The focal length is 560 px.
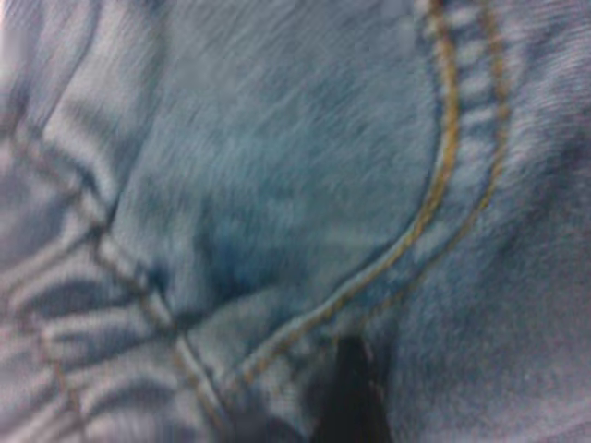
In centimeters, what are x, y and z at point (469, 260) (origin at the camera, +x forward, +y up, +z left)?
(12.1, -0.7, -3.8)

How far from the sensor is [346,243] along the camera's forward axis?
0.12 meters

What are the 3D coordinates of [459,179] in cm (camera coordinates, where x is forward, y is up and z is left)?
(11.6, 1.0, -3.5)

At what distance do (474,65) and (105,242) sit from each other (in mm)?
86

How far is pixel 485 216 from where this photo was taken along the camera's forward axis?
4.68 inches

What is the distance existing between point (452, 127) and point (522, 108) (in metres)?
0.01

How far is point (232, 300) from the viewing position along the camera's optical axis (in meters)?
0.13

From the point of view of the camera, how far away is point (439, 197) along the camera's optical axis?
0.12m

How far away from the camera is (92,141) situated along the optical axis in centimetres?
12.3

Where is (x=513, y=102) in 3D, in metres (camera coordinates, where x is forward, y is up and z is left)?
(0.112, 0.025, -0.044)

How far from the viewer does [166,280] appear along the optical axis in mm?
127

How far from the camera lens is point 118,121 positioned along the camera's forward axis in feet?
0.40

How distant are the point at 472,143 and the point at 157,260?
72 millimetres

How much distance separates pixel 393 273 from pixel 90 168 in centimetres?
7.0

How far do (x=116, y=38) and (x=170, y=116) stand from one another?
0.063 feet

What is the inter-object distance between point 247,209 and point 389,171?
3.1 cm

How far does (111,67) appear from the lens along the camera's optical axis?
0.12 meters

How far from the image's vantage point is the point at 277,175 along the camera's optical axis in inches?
4.63
